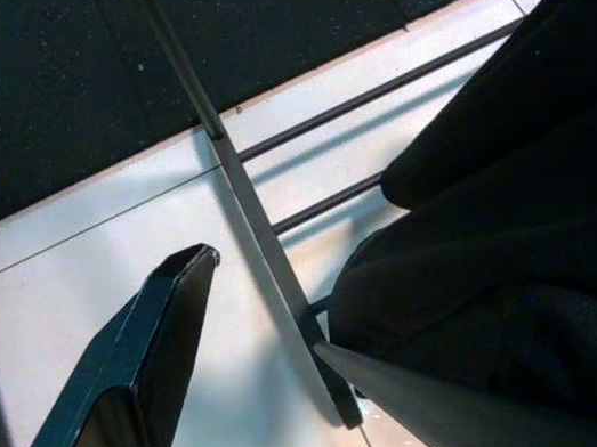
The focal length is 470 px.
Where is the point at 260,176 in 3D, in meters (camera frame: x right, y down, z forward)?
(-0.058, -0.073, 0.711)

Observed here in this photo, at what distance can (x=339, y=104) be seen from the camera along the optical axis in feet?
2.440

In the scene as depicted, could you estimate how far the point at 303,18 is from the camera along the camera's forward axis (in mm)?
764

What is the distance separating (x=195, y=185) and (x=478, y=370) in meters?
0.636

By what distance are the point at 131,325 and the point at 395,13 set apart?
0.803m

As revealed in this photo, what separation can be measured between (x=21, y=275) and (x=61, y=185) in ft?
0.480

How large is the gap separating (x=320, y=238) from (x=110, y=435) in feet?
2.048

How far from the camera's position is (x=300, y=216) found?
70.3 cm

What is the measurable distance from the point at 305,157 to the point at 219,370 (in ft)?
1.091

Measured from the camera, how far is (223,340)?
2.162 ft

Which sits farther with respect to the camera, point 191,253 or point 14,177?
point 14,177

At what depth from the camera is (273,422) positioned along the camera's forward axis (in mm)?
631

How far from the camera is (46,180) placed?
2.371 feet

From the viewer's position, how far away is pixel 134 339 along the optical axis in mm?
74

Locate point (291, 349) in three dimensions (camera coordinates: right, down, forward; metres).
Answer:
(-0.010, 0.174, 0.653)

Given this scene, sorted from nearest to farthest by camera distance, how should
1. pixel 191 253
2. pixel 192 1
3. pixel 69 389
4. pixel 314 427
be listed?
pixel 69 389 < pixel 191 253 < pixel 314 427 < pixel 192 1

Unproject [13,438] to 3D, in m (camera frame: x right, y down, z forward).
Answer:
(-0.388, 0.292, 0.644)

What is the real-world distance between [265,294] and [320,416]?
7.02 inches

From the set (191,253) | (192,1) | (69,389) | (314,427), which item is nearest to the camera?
(69,389)

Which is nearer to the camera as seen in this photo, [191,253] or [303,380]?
[191,253]

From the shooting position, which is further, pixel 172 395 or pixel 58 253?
pixel 58 253

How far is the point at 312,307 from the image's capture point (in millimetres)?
662

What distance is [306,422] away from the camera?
0.628 metres
